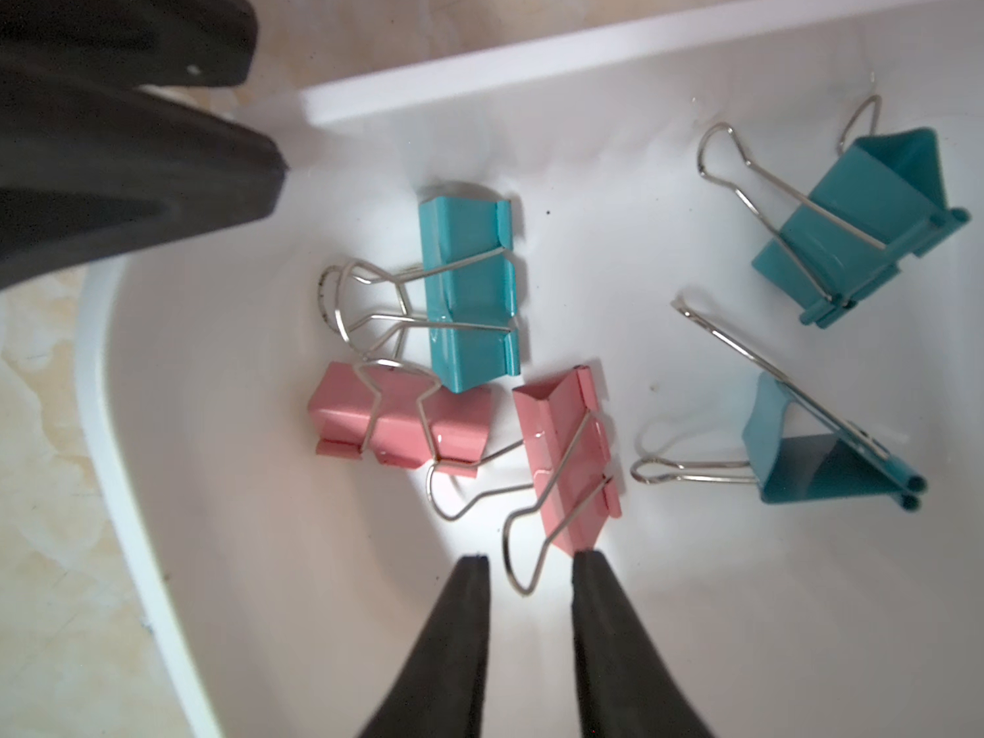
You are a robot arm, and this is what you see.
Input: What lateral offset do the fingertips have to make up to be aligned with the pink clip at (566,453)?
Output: 1.2 cm right
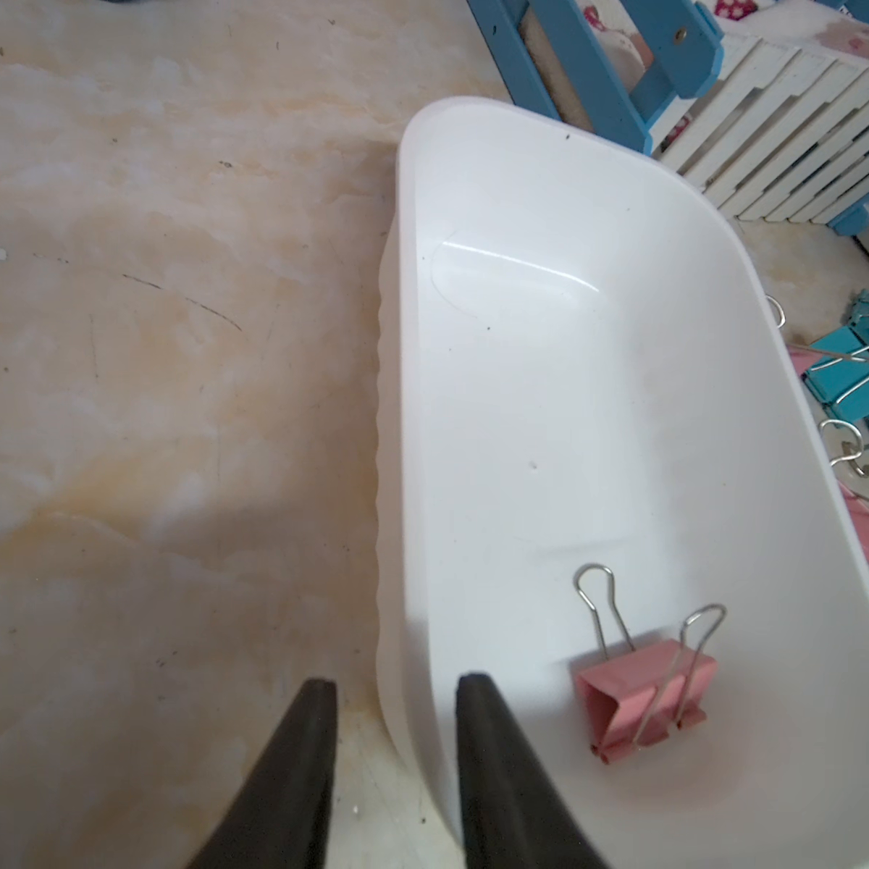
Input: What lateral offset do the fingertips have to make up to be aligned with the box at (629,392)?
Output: 12.1 cm right
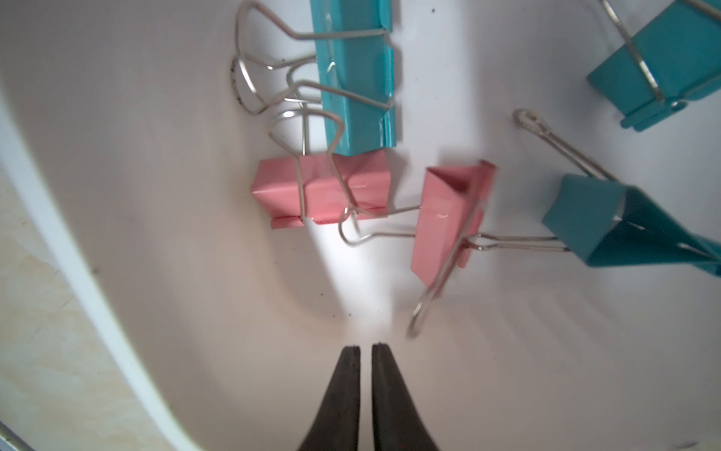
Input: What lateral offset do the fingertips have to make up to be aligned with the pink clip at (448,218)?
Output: 3.2 cm right
